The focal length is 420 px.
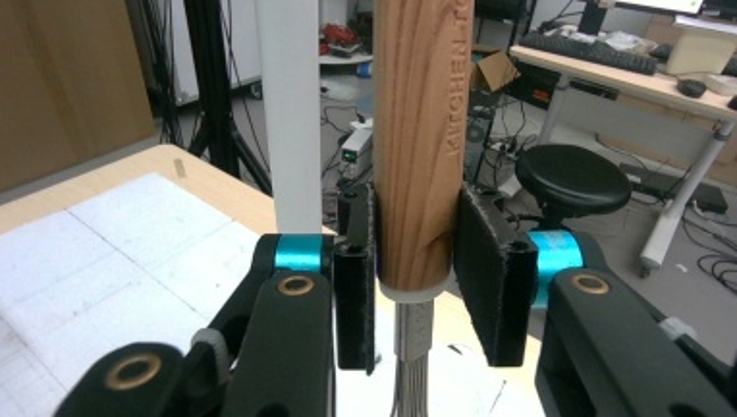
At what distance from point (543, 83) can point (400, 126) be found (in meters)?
2.781

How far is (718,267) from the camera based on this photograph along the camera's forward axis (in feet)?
4.947

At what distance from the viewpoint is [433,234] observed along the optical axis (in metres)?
0.097

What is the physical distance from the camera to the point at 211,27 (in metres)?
1.262

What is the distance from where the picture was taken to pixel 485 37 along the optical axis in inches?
111.66

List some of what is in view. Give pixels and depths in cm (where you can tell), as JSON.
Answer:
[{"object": "wires", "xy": [411, 396]}, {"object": "wooden handle", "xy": [421, 116], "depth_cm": 8.9}]

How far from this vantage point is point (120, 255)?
517mm

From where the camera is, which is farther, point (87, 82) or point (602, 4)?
point (87, 82)

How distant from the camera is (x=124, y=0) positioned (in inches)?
67.80

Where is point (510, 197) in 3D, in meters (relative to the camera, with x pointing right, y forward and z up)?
(0.592, 1.743, 0.044)

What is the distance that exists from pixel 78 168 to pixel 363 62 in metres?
1.828

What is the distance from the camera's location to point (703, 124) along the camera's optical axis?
1494 millimetres

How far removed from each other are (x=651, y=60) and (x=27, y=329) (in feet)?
5.469

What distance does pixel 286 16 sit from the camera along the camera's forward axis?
12.4cm

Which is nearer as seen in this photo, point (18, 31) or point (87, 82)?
point (18, 31)

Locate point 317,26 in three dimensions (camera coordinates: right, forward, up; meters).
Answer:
(-0.016, 0.128, 0.056)

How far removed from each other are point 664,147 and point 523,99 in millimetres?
1202

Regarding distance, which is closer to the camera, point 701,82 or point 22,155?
point 701,82
